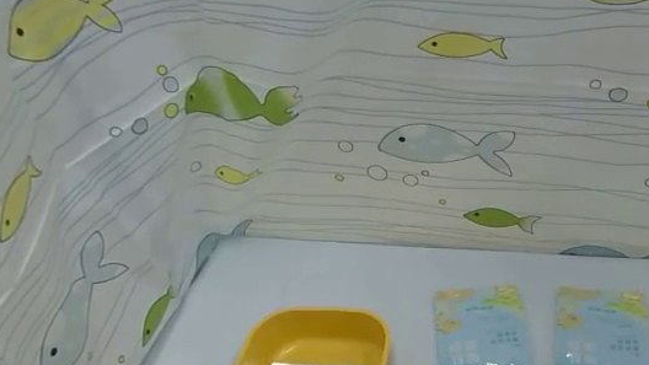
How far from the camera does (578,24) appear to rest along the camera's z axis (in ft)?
1.79

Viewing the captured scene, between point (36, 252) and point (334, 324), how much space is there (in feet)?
0.96

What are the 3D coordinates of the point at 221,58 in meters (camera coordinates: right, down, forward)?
(-0.109, -0.151, 0.693)

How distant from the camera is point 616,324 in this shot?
64.6 cm

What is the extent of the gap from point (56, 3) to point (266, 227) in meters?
0.43

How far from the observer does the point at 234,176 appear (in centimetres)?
79.7

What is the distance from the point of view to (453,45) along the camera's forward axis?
1.974ft

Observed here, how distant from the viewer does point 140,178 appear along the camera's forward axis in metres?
0.67

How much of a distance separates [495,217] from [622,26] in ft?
1.06

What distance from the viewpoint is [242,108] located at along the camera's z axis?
0.70 m

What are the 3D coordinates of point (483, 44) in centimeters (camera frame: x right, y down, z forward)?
(16.4, -16.1, 59.1)

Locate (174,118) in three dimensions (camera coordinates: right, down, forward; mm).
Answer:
(-158, -77, 696)

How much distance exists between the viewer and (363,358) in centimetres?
67.8

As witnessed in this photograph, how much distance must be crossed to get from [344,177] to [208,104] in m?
0.19

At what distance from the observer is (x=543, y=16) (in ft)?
1.80

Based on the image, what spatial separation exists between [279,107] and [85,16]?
0.19 metres

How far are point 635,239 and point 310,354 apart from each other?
0.45 meters

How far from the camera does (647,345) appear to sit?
613 millimetres
